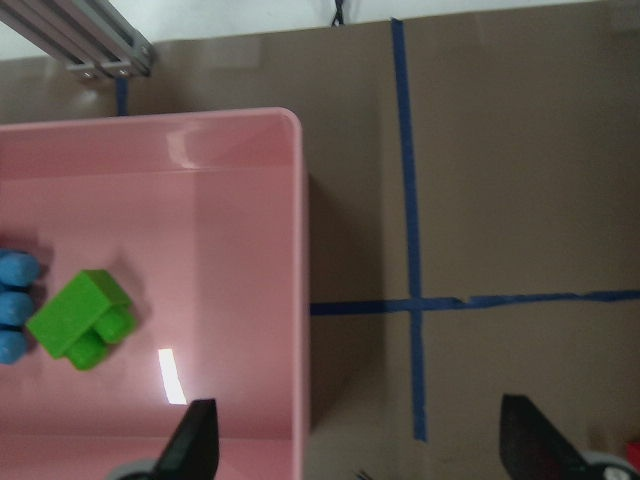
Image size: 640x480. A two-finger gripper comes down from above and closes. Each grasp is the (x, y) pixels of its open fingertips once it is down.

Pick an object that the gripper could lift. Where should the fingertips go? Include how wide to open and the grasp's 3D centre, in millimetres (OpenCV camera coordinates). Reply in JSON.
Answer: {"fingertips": [[71, 274], [123, 368]], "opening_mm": 89, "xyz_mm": [-184, 66, 380]}

